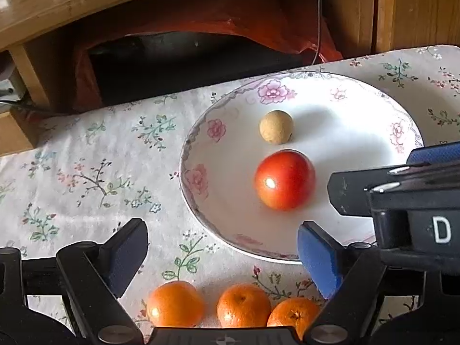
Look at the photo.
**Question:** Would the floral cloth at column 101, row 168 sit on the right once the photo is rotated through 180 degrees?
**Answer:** Yes

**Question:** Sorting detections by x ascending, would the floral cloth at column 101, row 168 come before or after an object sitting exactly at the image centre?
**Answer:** Before

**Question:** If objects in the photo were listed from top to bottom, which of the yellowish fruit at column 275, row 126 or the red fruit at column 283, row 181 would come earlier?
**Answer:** The yellowish fruit

